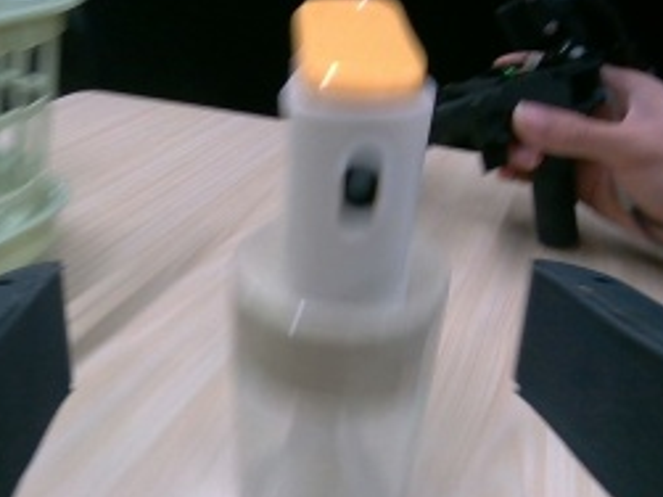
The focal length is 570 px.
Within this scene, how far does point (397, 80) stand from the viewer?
0.117m

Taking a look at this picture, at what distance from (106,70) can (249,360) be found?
4.652 ft

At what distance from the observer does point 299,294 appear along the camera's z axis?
14.3cm

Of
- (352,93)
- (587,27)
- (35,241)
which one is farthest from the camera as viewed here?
(587,27)

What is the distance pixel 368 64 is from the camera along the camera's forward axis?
12.1cm

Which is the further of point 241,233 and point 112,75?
point 112,75

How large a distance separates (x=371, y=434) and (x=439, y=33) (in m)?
1.020

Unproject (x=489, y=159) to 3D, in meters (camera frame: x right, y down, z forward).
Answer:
(0.091, -0.052, 0.354)

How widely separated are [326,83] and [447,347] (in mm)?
205

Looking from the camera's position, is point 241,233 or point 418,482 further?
point 241,233

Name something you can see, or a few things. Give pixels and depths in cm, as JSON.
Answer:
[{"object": "bottle", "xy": [344, 289], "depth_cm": 13.9}]

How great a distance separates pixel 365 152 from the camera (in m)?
0.121

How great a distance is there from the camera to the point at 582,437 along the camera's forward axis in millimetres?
89

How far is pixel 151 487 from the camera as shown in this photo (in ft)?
0.689

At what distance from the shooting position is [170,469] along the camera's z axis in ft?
0.714

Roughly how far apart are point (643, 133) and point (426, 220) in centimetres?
13.9

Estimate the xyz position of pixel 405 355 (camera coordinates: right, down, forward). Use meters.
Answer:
(0.018, 0.027, 0.148)

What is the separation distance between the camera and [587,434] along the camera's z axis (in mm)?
88
